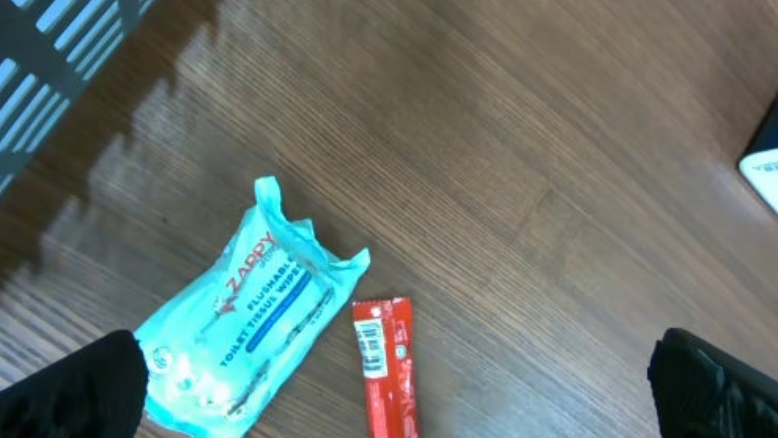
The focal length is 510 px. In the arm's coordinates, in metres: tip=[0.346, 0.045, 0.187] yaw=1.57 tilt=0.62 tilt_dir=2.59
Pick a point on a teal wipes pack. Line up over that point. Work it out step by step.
Teal wipes pack: at (227, 341)
Going straight down, the gripper lands at: (281, 264)
Error right in the image ≈ -0.025 m
Error up in the image ≈ -0.036 m
Image right, in the arm's axes = (cos(yaw), sin(yaw)) = (cos(1.57), sin(1.57)) = (0.001, 1.000)
Image up, in the arm's axes = (-sin(yaw), cos(yaw)) = (-1.000, 0.001)
Move = error right * image right + error up * image up = -0.025 * (0.001, 1.000) + (-0.036) * (-1.000, 0.001) = (0.036, -0.025) m
New position = tip + move = (0.346, 0.045) + (0.036, -0.025) = (0.382, 0.020) m
Distance to move = sqrt(0.036^2 + (-0.025)^2) = 0.044 m
Lined up before the move (within 0.02 m)? 0.044 >= 0.02, so no
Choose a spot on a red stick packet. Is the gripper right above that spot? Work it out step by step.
Red stick packet: at (385, 317)
Going straight down, the gripper lands at: (281, 264)
Error right in the image ≈ 0.064 m
Error up in the image ≈ -0.036 m
Image right, in the arm's axes = (cos(yaw), sin(yaw)) = (cos(1.57), sin(1.57)) = (0.001, 1.000)
Image up, in the arm's axes = (-sin(yaw), cos(yaw)) = (-1.000, 0.001)
Move = error right * image right + error up * image up = 0.064 * (0.001, 1.000) + (-0.036) * (-1.000, 0.001) = (0.036, 0.064) m
New position = tip + move = (0.346, 0.045) + (0.036, 0.064) = (0.382, 0.109) m
Distance to move = sqrt(0.036^2 + 0.064^2) = 0.073 m
Lined up (within 0.02 m)? 0.073 >= 0.02, so no
